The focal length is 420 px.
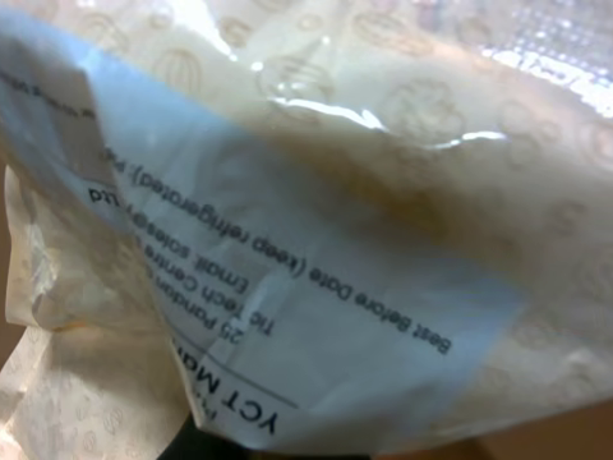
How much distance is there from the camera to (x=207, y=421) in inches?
2.50

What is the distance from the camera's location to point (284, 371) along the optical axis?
0.075 meters

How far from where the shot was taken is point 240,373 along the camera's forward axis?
0.074 m

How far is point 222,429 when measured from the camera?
6.3 cm
